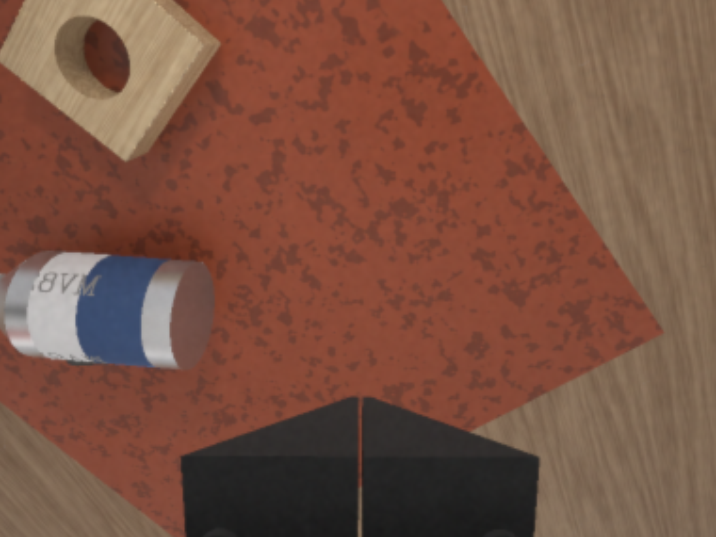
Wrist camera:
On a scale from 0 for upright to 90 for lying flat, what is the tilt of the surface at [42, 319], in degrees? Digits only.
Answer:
73
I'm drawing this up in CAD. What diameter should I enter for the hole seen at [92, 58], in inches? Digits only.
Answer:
1.4
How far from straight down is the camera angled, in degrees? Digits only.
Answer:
27
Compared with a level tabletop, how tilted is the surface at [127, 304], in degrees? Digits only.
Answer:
39
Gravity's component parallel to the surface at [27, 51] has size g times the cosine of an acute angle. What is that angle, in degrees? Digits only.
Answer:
90
